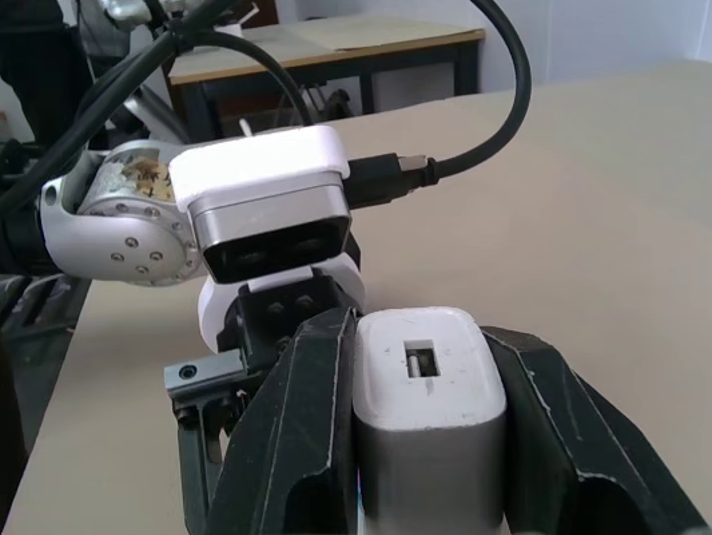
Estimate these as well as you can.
1. So how far away from us is point <7, 228> in this picture? Round it.
approx. 9 inches
2. Is there a single white charger in this image?
yes
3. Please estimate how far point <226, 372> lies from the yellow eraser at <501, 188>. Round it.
This image doesn't seem to have a yellow eraser in it.
4. Of point <652, 201> and point <27, 238>, which one is farther from the camera?
point <652, 201>
